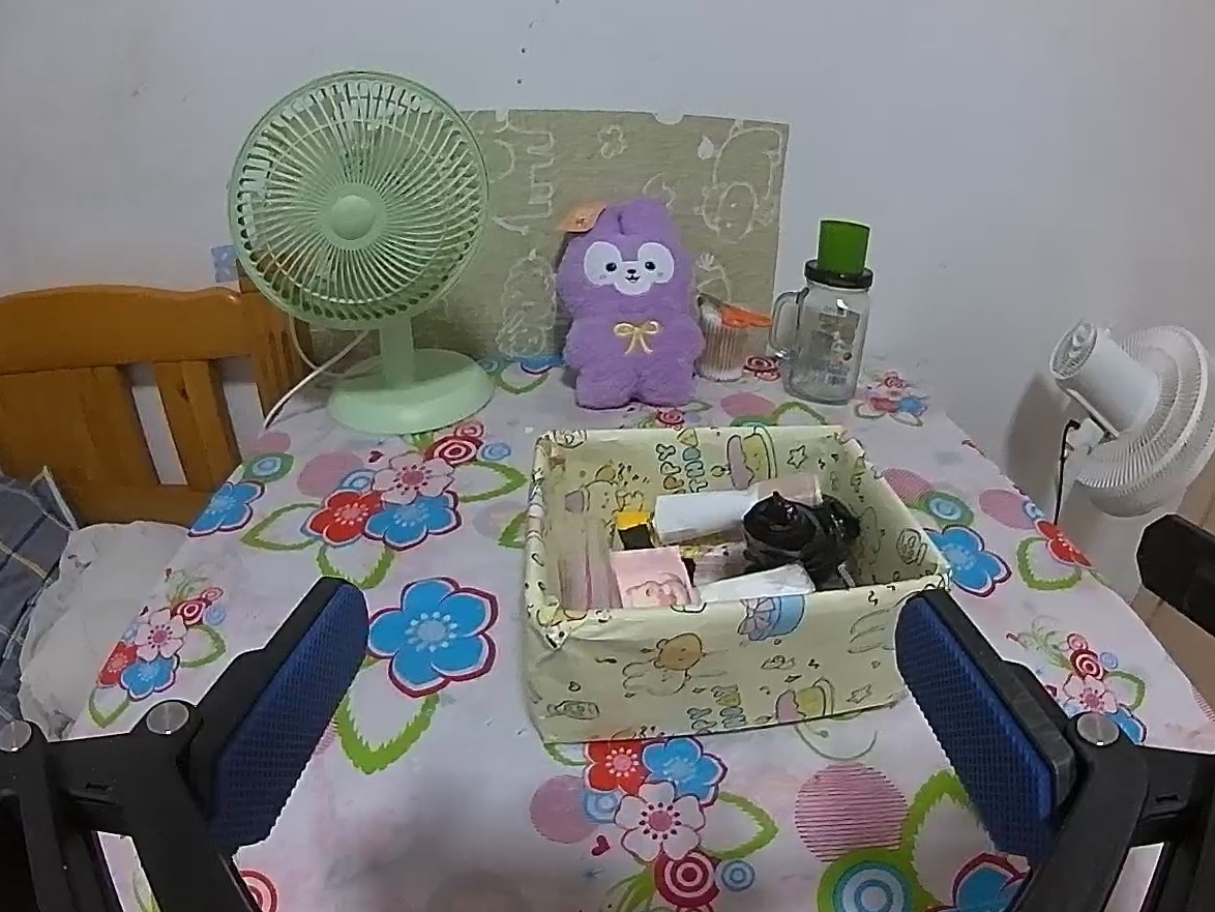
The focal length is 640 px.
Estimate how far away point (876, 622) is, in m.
0.26
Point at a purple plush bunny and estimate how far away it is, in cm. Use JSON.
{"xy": [627, 318], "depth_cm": 61.3}
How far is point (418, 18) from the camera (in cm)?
56.6
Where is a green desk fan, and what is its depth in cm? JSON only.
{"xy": [361, 242], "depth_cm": 44.9}
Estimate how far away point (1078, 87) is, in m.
0.66
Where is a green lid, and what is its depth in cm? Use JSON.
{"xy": [843, 247], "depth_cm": 59.5}
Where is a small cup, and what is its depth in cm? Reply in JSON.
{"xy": [725, 346], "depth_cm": 68.3}
